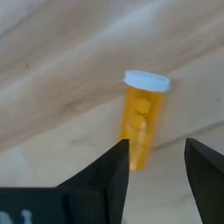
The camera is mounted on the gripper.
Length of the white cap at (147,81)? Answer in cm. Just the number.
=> 3.1
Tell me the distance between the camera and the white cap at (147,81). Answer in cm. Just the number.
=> 13.0
